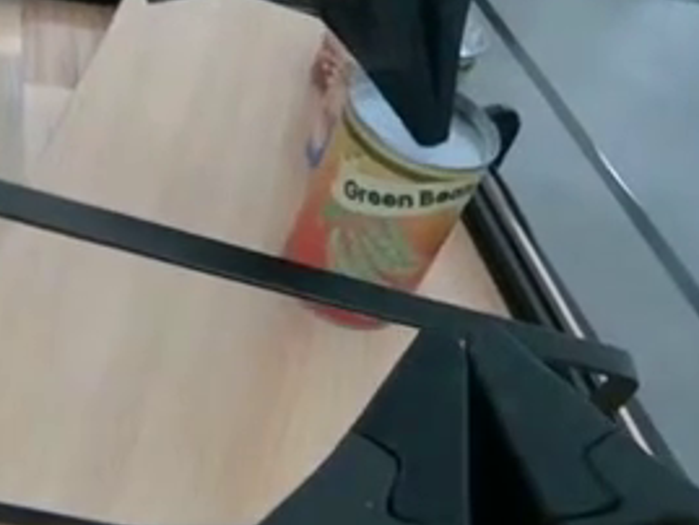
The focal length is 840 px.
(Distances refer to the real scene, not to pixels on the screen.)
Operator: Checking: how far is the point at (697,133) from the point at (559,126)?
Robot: 24.4 in
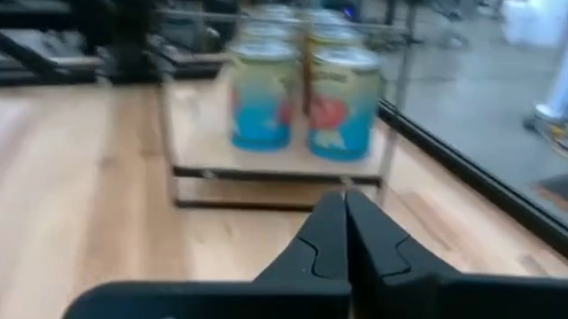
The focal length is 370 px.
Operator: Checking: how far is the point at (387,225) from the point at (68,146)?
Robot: 19.2 in
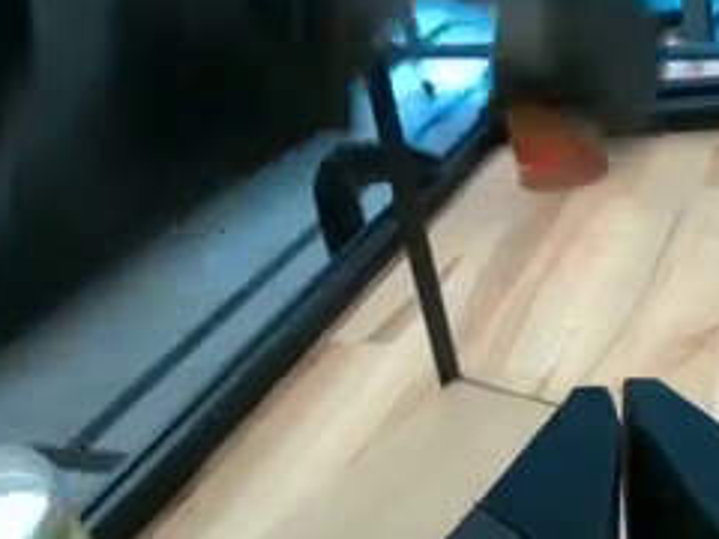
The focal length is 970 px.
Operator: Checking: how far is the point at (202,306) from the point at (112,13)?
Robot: 101.4 in
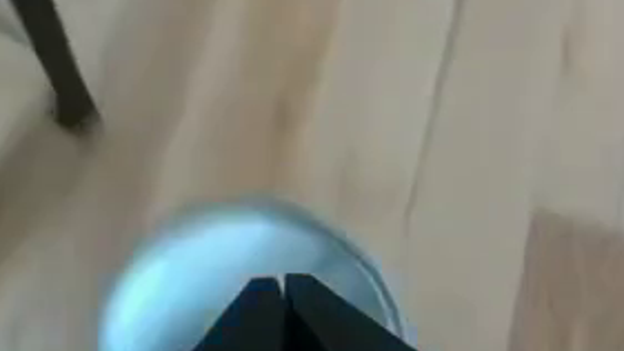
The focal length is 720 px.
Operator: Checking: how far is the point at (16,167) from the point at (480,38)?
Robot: 7.4 in
